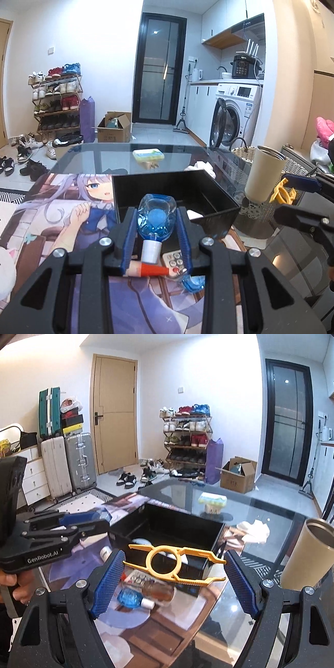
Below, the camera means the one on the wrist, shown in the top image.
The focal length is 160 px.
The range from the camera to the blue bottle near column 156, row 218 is 11.0 centimeters.
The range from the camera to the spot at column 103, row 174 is 38.2 centimeters.
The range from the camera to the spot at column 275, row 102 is 77.9 centimeters.
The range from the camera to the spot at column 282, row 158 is 30.6 centimeters.
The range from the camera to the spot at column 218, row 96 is 138.0 centimeters.
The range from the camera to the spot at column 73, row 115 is 165.1 centimeters.
